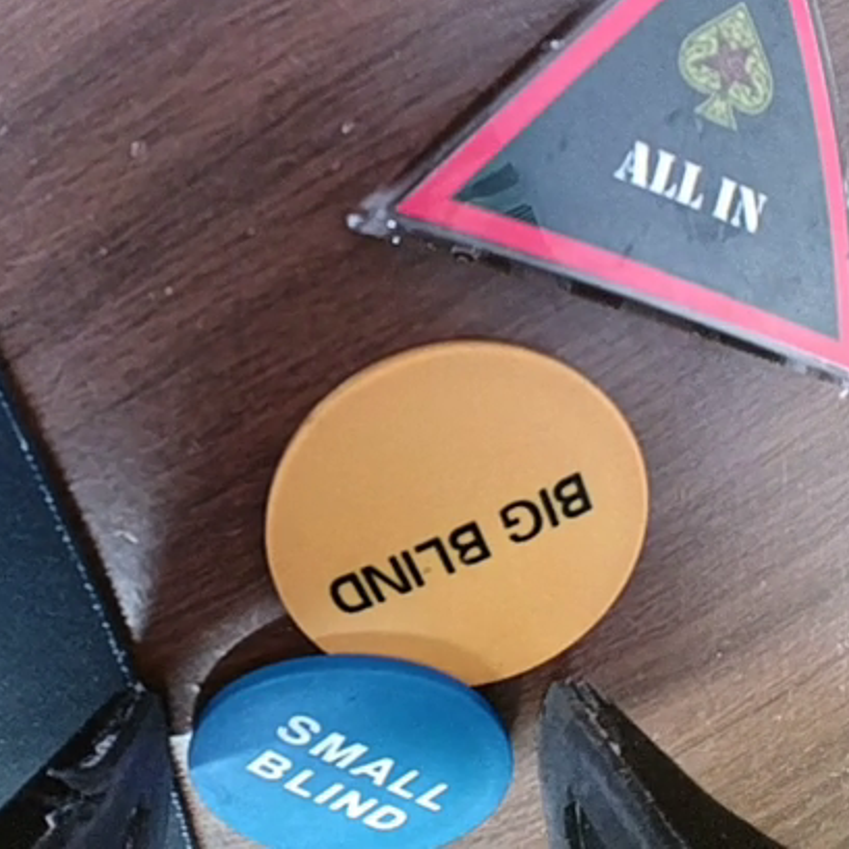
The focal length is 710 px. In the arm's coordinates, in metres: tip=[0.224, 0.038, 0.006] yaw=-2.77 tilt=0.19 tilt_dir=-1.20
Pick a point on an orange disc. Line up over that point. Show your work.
Orange disc: pixel (459, 497)
Going straight down, the gripper lands at: (352, 724)
Gap right in the image ≈ 0.014 m
Gap up in the image ≈ 0.038 m
Image right, in the arm's axes = (cos(yaw), sin(yaw)) = (cos(-2.77), sin(-2.77)) = (-0.932, -0.363)
Image up, in the arm's axes = (-sin(yaw), cos(yaw)) = (0.363, -0.932)
Move = gap right × image right + gap up × image up = 0.014 × (-0.932, -0.363) + 0.038 × (0.363, -0.932) = (0.001, -0.040) m
New position = tip + move = (0.224, 0.038) + (0.001, -0.040) = (0.225, -0.002) m
Length of the move = √(0.001² + (-0.040)²) = 0.040 m
Lined up already (within 0.02 m)? 0.040 ≥ 0.02, so no
